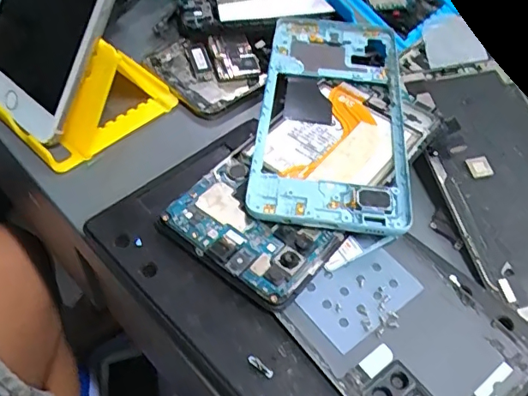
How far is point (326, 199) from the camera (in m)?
0.268
